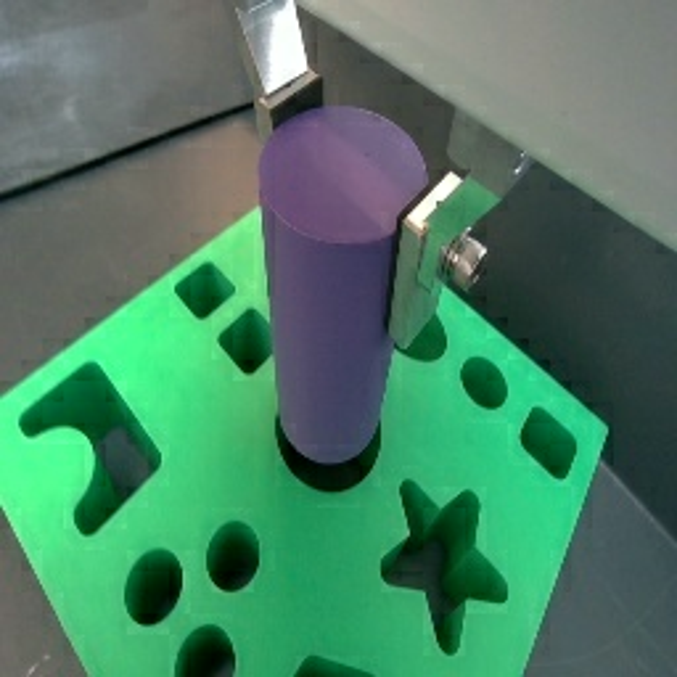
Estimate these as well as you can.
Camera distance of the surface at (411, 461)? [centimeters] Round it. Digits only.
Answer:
20
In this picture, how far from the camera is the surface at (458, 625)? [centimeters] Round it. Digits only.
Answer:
17
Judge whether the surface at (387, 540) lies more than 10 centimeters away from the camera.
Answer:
Yes
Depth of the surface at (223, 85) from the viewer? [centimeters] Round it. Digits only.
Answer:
41
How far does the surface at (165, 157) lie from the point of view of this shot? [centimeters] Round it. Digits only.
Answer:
37
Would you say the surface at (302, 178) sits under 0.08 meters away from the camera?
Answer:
No
